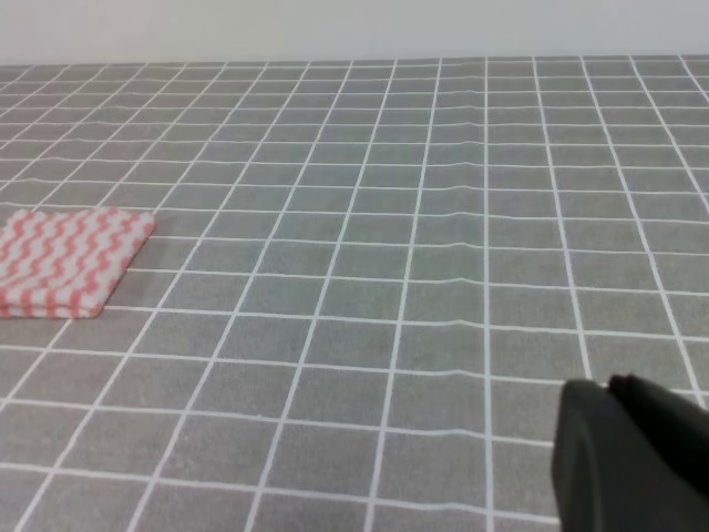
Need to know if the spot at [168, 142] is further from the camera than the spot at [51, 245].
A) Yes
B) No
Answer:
A) Yes
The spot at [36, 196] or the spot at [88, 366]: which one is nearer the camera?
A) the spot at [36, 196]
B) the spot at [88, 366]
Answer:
B) the spot at [88, 366]
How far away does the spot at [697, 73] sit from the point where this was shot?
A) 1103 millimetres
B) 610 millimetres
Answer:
B) 610 millimetres
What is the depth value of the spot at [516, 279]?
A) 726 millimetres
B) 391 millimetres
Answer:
B) 391 millimetres
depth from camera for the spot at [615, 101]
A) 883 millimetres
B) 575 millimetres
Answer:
B) 575 millimetres
